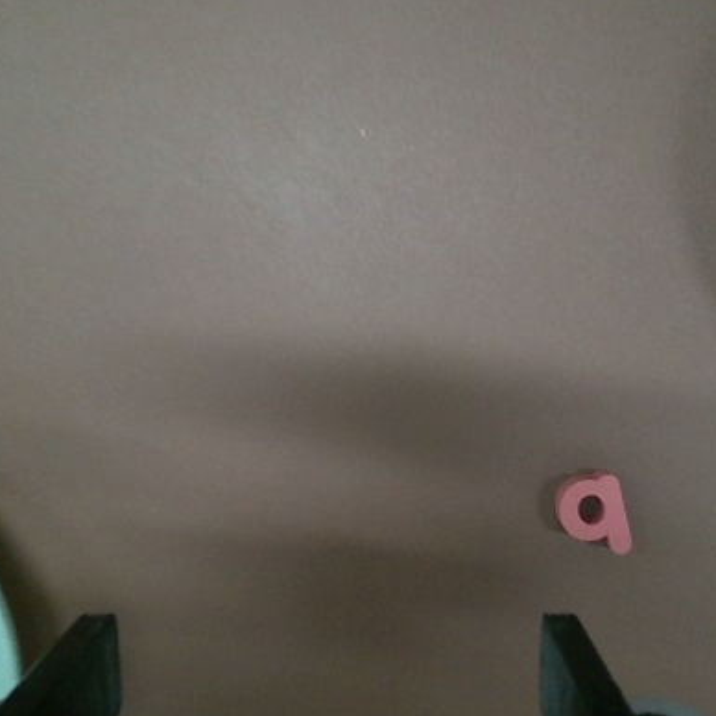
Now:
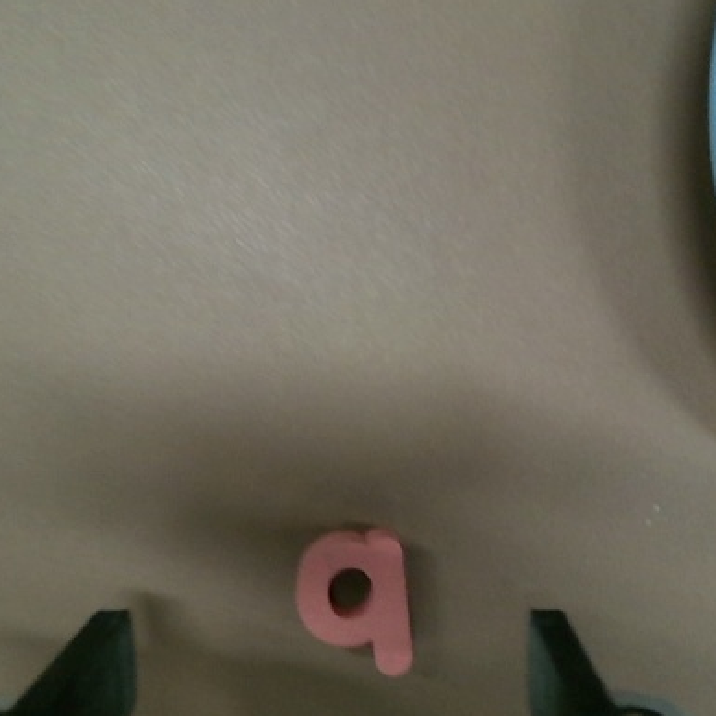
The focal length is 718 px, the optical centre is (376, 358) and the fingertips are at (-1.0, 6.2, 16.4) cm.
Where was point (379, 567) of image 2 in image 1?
[606, 493]
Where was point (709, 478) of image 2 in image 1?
out of view
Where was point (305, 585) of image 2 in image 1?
[564, 508]
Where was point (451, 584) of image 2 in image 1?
[647, 497]
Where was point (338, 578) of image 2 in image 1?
[583, 502]
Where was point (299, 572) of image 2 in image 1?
[559, 501]
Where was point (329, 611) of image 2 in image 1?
[579, 521]
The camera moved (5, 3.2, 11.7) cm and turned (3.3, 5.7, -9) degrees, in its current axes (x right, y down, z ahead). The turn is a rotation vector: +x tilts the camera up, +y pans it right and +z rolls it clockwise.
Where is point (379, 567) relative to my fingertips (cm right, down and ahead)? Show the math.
Match in image 1: (606, 493)
Lens distortion: small
Corrected for the turn = (606, 493) rotated by (-3.3, -5.7, 9) degrees = (506, 561)
Disparity in x = 506 - 379 = 127 px
Pixels from centre = 506 - 376 = 130 px
Depth = (focal length * move right - pixels from centre * move ahead) / disparity = (718 * 5 - 130 * 11.7) / 127 = (3590 - 1521) / 127 = 2069 / 127 = 16.3 cm
Right of the camera = (x - centre x) * depth / focal length = (379 - 376) * 16.3 / 718 = 0.1 cm
Down from the camera = (y - centre y) * depth / focal length = (567 - 358) * 16.3 / 718 = 4.7 cm
From the fingertips = (right, down, depth) - fingertips = (0.1, 4.7, 16.3) - (-1.0, 6.2, 16.4) = (1.1, -1.5, -0.1) cm
Between the fingers? maybe
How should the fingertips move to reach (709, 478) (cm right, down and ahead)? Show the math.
Match in image 1: out of view, so can't triangulate
Depth by eye: about 17.5 cm
Right of the camera = (x - centre x) * depth / focal length = (709 - 376) * 17.5 / 718 = 8.1 cm
Down from the camera = (y - centre y) * depth / focal length = (478 - 358) * 17.5 / 718 = 2.9 cm
From the fingertips = (right, down, depth) - fingertips = (8.1, 2.9, 17.5) - (-1.0, 6.2, 16.4) = (9.1, -3.3, 1.1) cm
Between the fingers? no
